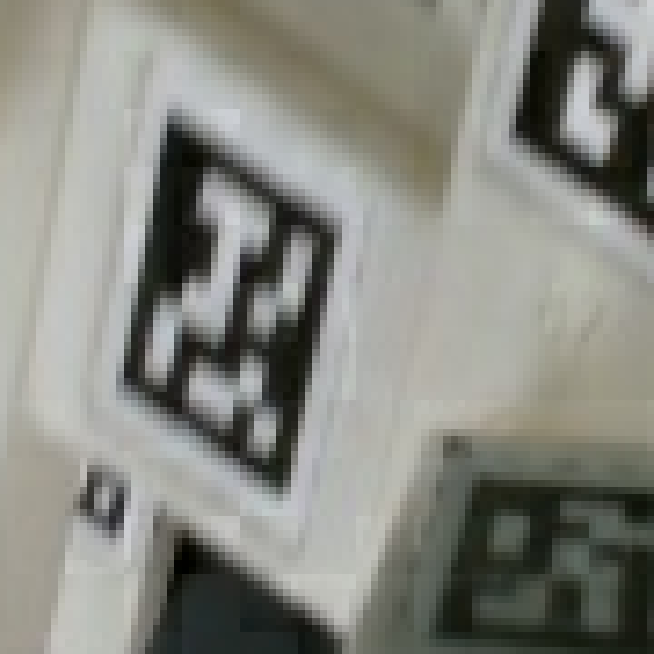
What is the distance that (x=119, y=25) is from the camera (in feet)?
0.442

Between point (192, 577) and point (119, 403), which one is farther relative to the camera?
point (192, 577)

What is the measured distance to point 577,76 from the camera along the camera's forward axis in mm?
120

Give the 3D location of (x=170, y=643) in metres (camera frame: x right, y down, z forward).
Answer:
(-0.032, 0.037, 0.246)

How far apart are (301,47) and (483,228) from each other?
0.027 m

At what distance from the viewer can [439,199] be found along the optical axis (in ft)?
0.427

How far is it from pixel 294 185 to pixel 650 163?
0.131 feet

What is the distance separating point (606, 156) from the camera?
120 mm

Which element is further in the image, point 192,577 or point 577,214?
point 192,577

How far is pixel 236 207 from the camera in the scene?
134 mm

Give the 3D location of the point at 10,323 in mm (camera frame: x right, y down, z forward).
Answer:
(-36, 0, 139)

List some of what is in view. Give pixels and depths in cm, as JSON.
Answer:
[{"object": "chair structure", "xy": [98, 388], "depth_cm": 14.0}]

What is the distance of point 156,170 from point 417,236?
0.030 metres

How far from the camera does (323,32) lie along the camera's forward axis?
0.453ft

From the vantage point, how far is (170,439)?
0.139 meters

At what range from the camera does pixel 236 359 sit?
0.136m
